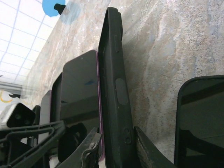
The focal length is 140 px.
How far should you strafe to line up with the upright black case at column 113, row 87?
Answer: 0.2 cm left
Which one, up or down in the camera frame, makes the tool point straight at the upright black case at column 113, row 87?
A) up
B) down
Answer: A) up
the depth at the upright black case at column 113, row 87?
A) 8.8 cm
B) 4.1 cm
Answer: A) 8.8 cm
